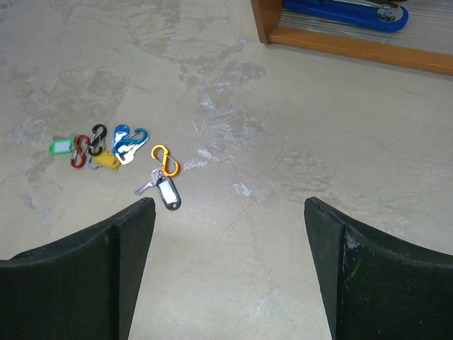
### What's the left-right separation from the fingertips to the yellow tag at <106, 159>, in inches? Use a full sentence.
The arm's lateral step to align the jaws with the yellow tag at <106, 159> is 7.1 in left.

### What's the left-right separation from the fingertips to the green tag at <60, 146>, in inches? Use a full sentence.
The arm's lateral step to align the jaws with the green tag at <60, 146> is 10.4 in left.

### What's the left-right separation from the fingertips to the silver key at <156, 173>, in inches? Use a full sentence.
The arm's lateral step to align the jaws with the silver key at <156, 173> is 4.0 in left.

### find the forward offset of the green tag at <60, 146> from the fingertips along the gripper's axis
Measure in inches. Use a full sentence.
The along-axis distance from the fingertips to the green tag at <60, 146> works out to 8.7 in.

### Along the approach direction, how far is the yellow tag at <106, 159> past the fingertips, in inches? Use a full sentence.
The yellow tag at <106, 159> lies ahead of the gripper tips, along the gripper axis, by 7.3 in.

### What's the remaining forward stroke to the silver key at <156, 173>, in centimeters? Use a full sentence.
Along the tool axis, the silver key at <156, 173> sits beyond the tool tip by 15.8 cm.

